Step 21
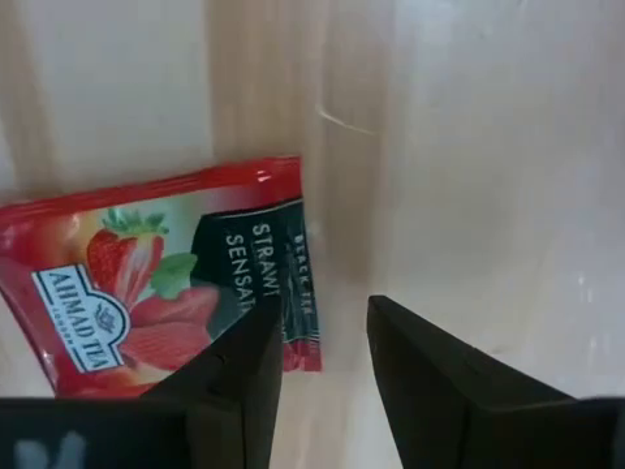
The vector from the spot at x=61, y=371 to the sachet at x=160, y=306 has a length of 3 centimeters.
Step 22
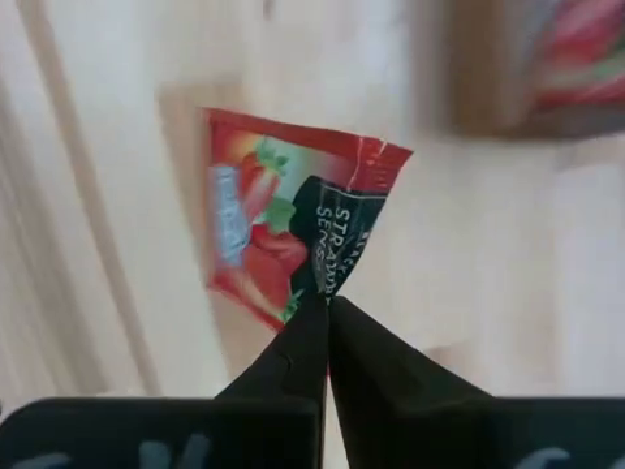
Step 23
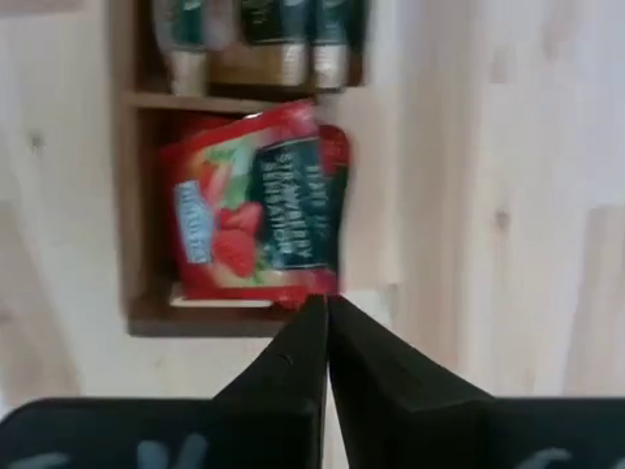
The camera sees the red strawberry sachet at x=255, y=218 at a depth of 15 centimeters.
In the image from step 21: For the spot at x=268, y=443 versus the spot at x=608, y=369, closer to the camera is the spot at x=268, y=443.
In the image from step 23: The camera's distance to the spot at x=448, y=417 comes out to 4 centimeters.
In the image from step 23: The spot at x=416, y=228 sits 23 centimeters from the camera.
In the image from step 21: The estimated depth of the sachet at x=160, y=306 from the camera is 10 centimeters.
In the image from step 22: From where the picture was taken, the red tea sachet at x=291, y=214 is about 12 centimeters away.
